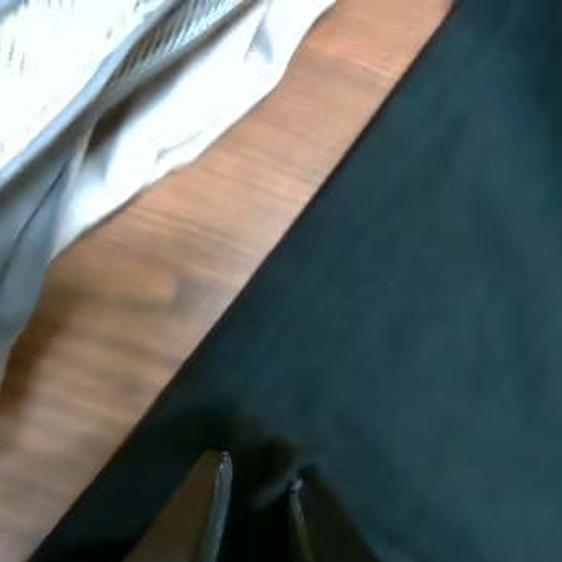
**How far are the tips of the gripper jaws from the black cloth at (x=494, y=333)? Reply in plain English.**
My estimate: 11.0 centimeters.

